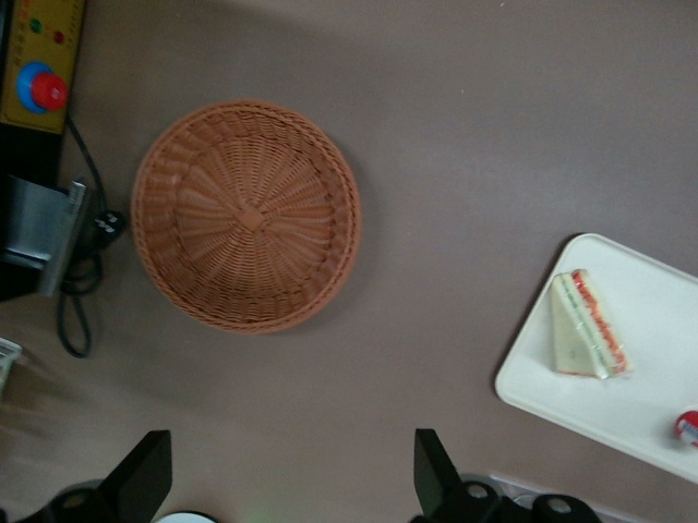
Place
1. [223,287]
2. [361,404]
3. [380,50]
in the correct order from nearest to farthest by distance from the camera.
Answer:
[380,50] < [223,287] < [361,404]

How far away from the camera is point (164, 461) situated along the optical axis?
0.14 metres

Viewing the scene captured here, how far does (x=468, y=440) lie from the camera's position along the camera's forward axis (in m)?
0.62

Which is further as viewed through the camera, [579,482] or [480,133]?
[579,482]

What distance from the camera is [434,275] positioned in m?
0.58

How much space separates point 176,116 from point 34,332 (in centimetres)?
38.8

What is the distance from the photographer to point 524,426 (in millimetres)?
618

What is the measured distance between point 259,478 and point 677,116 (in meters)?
0.77

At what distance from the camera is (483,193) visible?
1.849ft

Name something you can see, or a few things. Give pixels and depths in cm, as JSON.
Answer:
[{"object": "reddish-brown wicker basket", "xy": [245, 214], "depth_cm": 56.7}, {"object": "beige tray", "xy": [654, 381], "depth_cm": 59.6}, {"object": "sandwich", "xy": [588, 328], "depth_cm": 53.2}]

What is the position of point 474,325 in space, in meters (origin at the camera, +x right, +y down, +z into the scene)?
(0.173, 0.082, 0.595)

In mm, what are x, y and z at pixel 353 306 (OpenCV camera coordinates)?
(3, 56, 597)

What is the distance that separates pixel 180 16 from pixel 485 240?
0.50m

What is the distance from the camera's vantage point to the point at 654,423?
0.61 metres

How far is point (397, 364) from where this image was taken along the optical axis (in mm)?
610

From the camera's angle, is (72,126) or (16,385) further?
(16,385)

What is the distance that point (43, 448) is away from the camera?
658 mm

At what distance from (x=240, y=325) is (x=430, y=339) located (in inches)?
10.34
